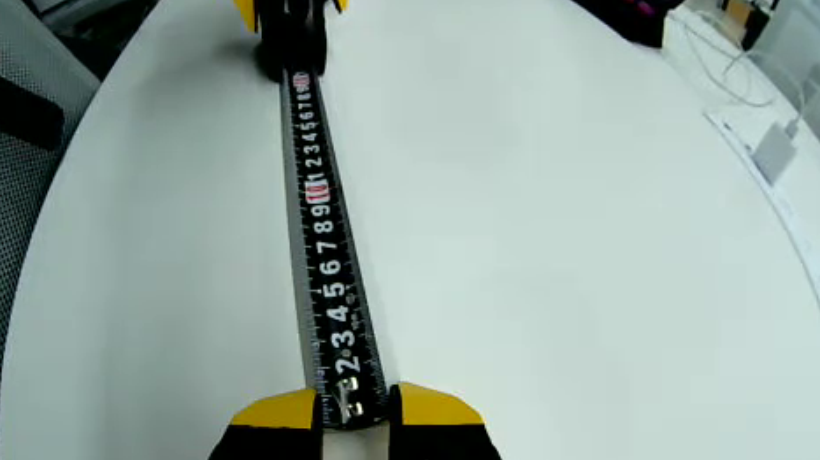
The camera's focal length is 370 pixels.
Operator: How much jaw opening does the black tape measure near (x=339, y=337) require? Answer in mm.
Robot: Width-wise, the black tape measure near (x=339, y=337) comes in at 25 millimeters.
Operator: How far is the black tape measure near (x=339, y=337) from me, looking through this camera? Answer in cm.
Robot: The black tape measure near (x=339, y=337) appears at a camera distance of 13.0 centimeters.
